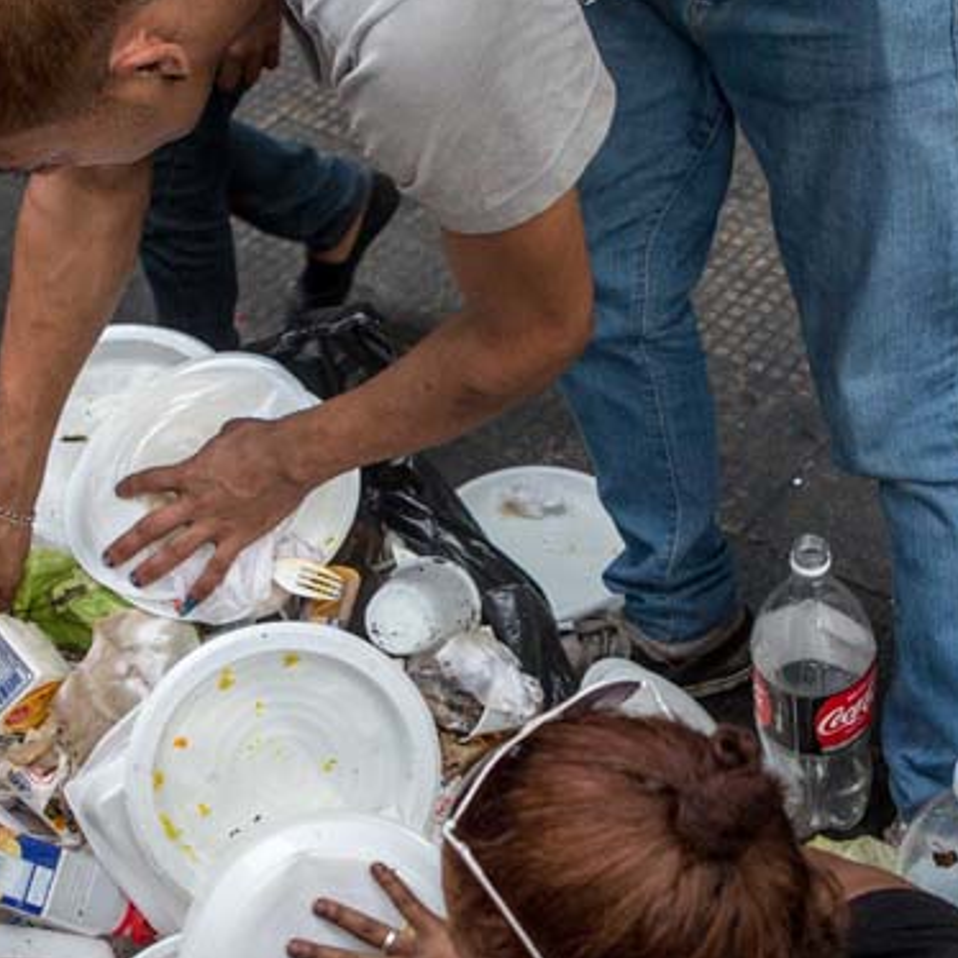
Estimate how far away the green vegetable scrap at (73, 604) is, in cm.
280.7
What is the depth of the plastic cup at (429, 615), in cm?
273.8
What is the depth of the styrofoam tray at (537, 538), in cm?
333.6
